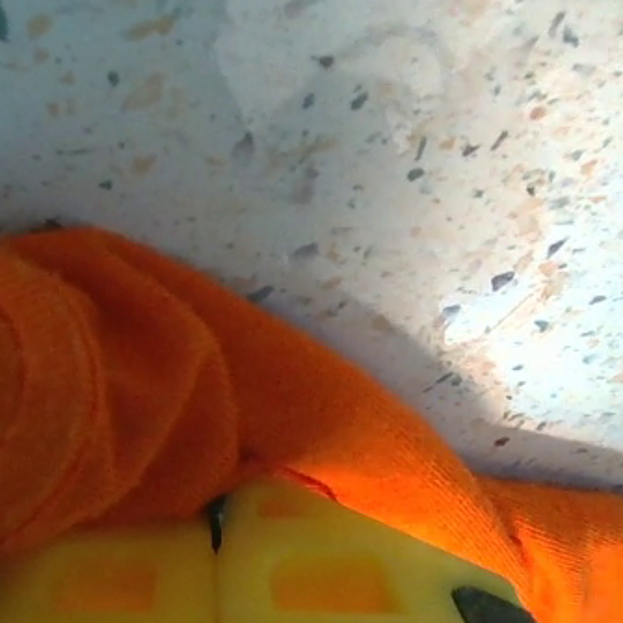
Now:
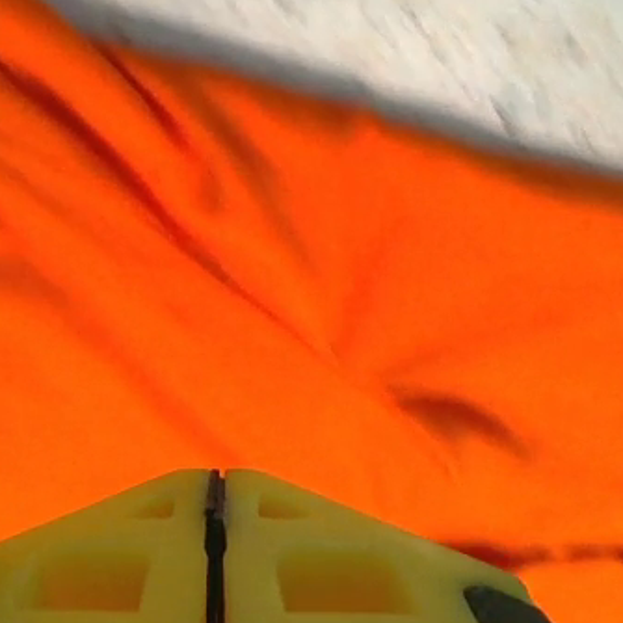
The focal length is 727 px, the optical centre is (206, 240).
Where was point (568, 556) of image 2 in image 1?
out of view
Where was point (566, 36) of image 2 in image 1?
out of view
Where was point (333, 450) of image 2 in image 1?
out of view
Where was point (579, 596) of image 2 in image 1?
out of view
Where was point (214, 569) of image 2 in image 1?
on the gripper
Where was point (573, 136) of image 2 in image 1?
out of view
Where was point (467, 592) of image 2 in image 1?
on the gripper
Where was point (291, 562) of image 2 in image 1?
on the gripper
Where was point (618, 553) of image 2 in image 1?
out of view
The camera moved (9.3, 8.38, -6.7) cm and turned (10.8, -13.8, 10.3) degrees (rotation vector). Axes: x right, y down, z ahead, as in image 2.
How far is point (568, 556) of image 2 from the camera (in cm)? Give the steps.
In image 1: out of view, so can't triangulate
Estimated depth ≈ 25.5 cm
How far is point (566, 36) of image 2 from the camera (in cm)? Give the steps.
In image 1: out of view, so can't triangulate
Estimated depth ≈ 17.1 cm
